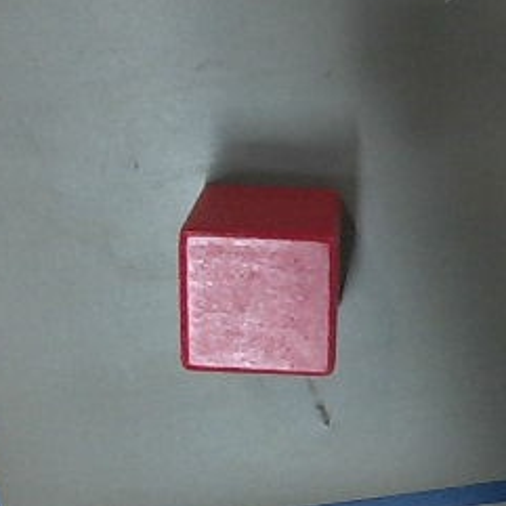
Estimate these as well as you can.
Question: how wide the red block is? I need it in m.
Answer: About 0.049 m.

